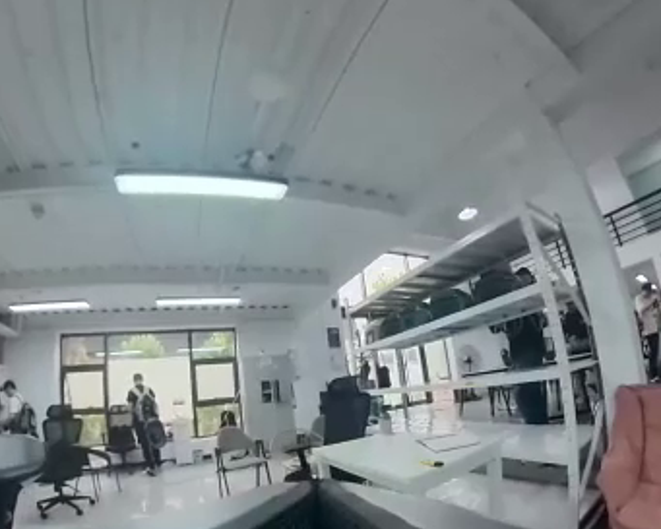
Along the viewing direction, how far away is point column 545, row 458?
Answer: 1.10 m
Please tell me the depth of point column 406, row 192 as seen from the camera.
Answer: 3.24 m
Estimate the distance between the camera and point column 74, row 390.
Answer: 4.32 m
What is the distance between the camera and point column 545, row 101?
Answer: 1.85 m
Find the depth of point column 270, row 190.
Answer: 2.33 m
What's the distance between point column 406, row 192 and point column 74, row 390?
Answer: 6.79 m
